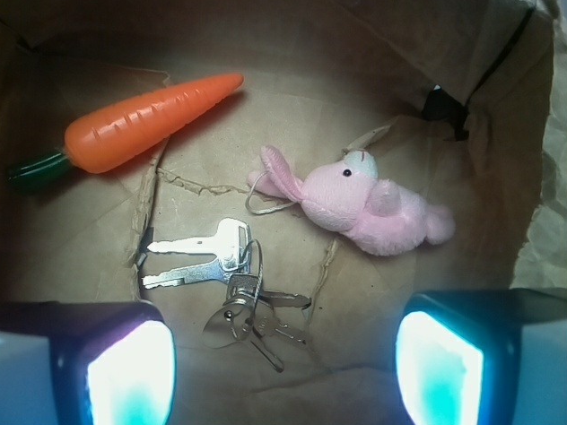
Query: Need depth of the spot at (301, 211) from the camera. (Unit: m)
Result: 0.17 m
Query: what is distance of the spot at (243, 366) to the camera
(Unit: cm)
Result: 16 cm
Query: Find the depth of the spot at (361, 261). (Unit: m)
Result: 0.17 m
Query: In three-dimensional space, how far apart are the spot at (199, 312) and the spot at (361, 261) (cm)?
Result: 10 cm
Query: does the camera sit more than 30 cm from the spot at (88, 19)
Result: nope
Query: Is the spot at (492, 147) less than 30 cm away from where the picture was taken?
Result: yep
